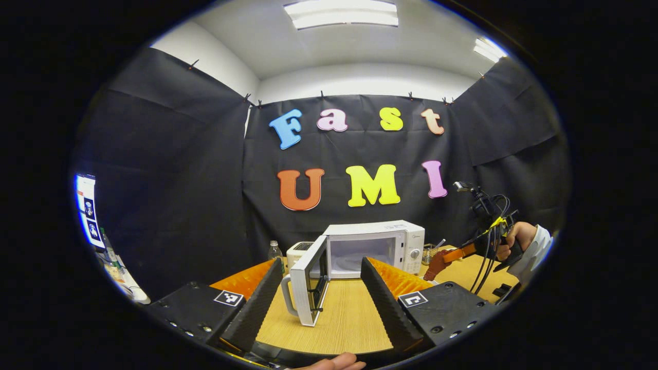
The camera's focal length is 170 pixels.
Query: Has the spot at (296,129) got more than 70 cm of space between it and the camera?
Result: yep
Query: Farther one, the spot at (198,121) or the spot at (284,70)?
Result: the spot at (284,70)
Query: How much farther away does the spot at (355,68) sit than the spot at (295,270)?
Result: 127.1 cm
Query: distance from camera to the spot at (423,103)?
Result: 107.5 cm
Query: If I'm looking through this camera, how far away is the spot at (401,156)?
Result: 102.8 cm
Query: I'm wondering how far the spot at (423,103) is from the spot at (296,129).
Result: 114.1 cm
Query: distance the spot at (284,70) and the spot at (401,156)
Result: 216.6 cm
